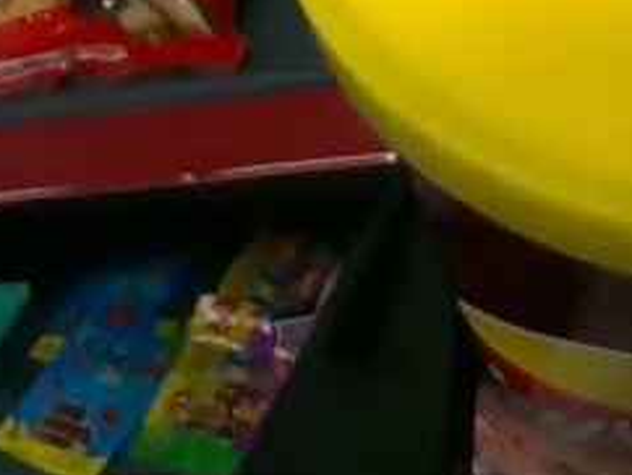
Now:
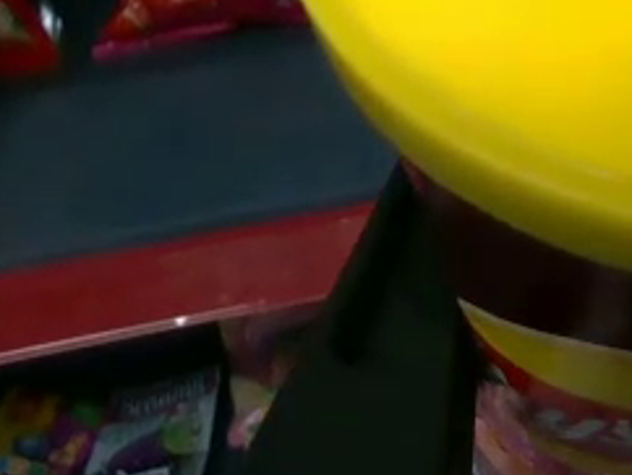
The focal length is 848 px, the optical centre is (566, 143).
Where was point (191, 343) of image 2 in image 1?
hidden
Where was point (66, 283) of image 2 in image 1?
[325, 106]
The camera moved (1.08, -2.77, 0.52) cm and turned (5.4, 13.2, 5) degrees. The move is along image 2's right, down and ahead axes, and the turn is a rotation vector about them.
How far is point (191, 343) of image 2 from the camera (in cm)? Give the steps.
Match in image 1: hidden, so can't triangulate
Depth by eye ≈ 82.2 cm
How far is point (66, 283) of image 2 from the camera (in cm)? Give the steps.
Match in image 1: (325, 106)
Lens distortion: small
Without the rotation = (325, 106) rotated by (-5.4, -13.2, -5) degrees = (95, 219)
Shift in y = 219 - 283 = -64 px
Pixels from centre = 219 - 143 = 76 px
Depth = (focal length · move down - pixels from centre · move ahead) / shift = (848 · (-2.77) - 76 · 0.52) / (-64) = (-2348.96 - 39.52) / (-64) = -2388.48 / (-64) = 37.3 cm
